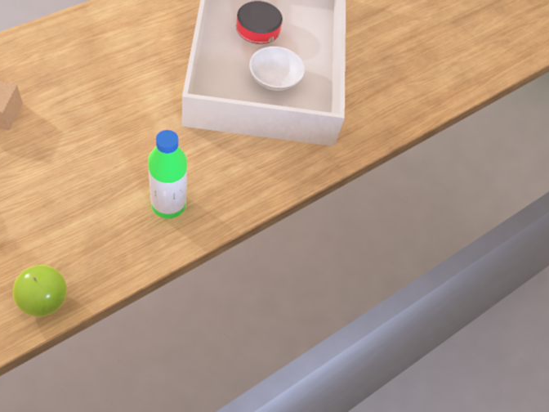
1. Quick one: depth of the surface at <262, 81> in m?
1.120 m
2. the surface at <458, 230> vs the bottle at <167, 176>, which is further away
the surface at <458, 230>
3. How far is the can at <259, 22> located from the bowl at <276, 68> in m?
0.093 m
